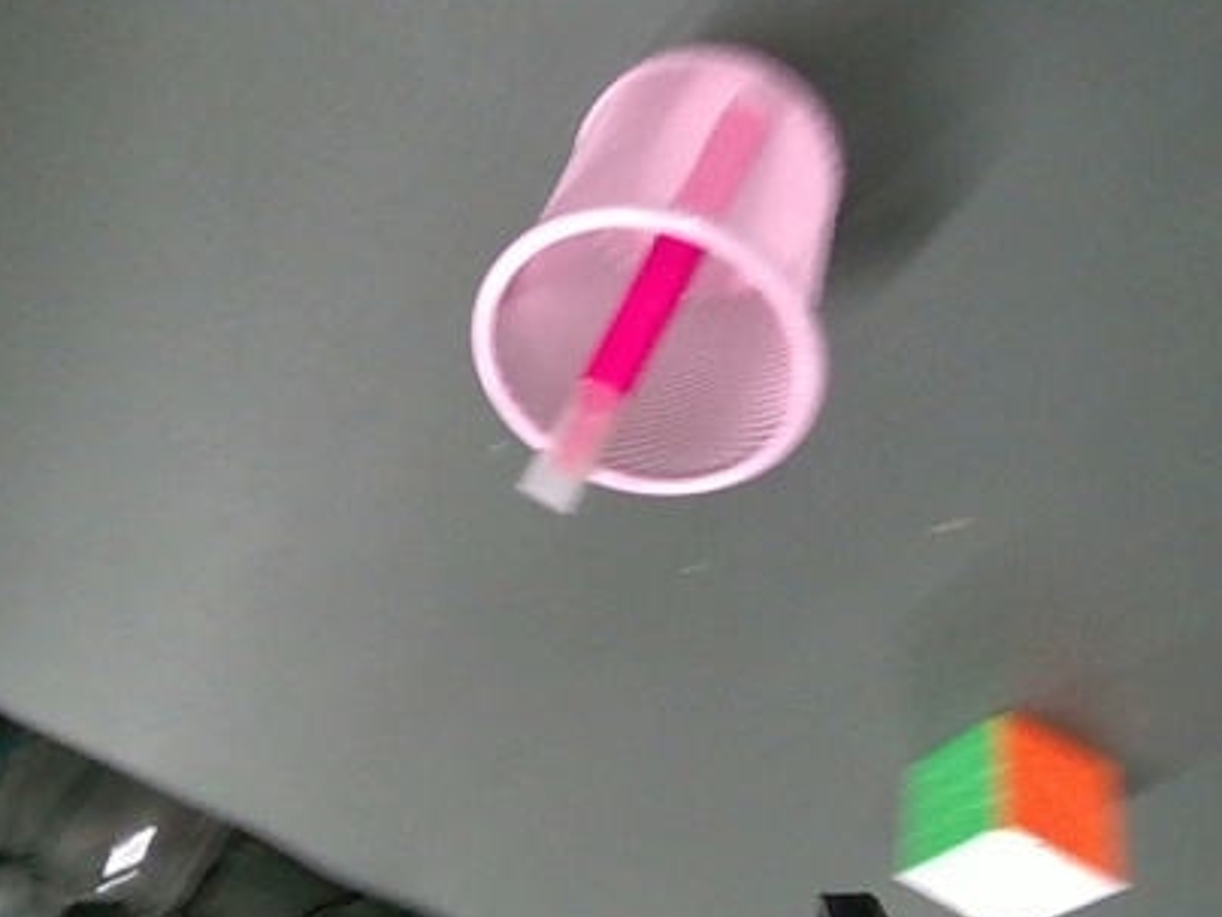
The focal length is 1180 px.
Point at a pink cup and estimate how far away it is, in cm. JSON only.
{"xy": [778, 149], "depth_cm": 31.4}
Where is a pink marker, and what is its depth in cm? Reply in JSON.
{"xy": [642, 334], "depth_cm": 31.9}
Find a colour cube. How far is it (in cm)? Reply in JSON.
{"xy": [1014, 821], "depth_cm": 47.1}
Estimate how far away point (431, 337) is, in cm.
44.1
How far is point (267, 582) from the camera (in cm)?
57.3
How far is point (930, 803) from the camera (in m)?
0.52
